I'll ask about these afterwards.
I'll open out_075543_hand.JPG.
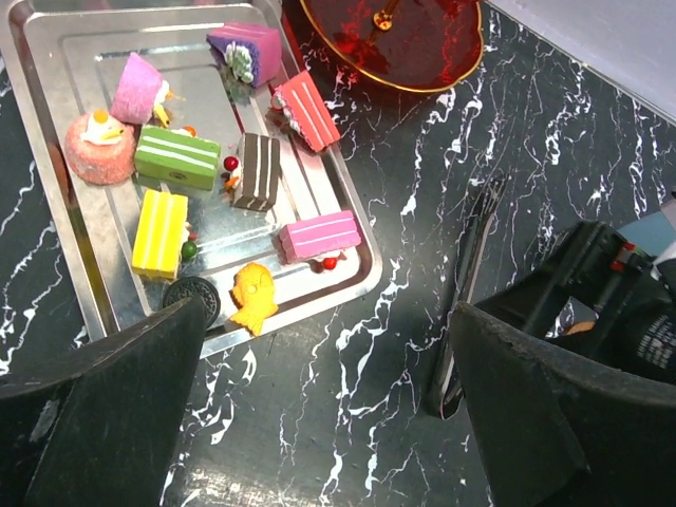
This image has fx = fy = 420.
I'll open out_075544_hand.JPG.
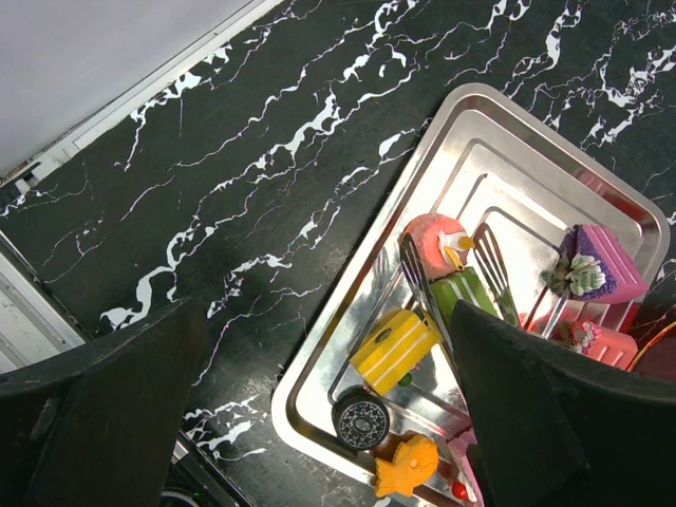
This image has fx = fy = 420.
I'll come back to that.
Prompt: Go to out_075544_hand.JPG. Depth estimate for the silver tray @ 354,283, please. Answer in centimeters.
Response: 34.4 centimeters.

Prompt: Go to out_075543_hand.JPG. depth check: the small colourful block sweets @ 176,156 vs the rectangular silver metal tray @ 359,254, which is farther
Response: The rectangular silver metal tray.

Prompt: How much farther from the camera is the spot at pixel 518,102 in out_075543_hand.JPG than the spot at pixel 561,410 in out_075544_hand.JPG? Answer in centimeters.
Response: 46.9 centimeters.

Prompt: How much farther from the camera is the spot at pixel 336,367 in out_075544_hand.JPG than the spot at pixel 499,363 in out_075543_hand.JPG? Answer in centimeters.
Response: 24.0 centimeters.

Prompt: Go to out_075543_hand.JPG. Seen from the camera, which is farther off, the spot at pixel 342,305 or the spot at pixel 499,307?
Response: The spot at pixel 342,305.

